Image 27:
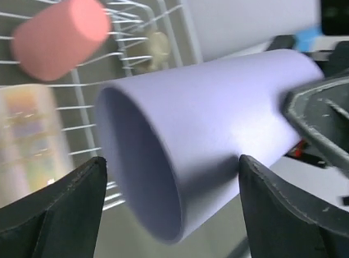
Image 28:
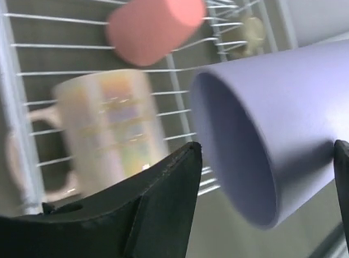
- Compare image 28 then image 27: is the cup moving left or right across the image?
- Left.
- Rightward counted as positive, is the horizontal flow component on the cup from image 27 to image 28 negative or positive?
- Positive.
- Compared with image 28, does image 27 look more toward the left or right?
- Right.
